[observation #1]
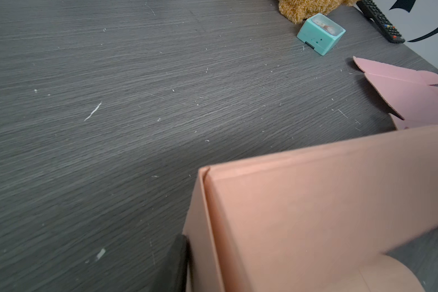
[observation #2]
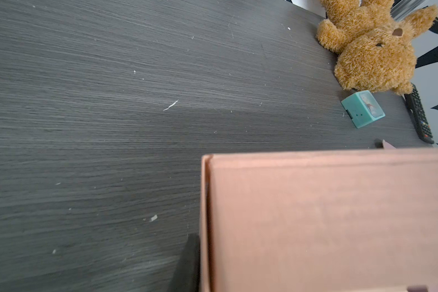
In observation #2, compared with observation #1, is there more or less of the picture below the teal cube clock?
less
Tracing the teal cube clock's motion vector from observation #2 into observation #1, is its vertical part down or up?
up
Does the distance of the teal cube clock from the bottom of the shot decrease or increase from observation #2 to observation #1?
increase
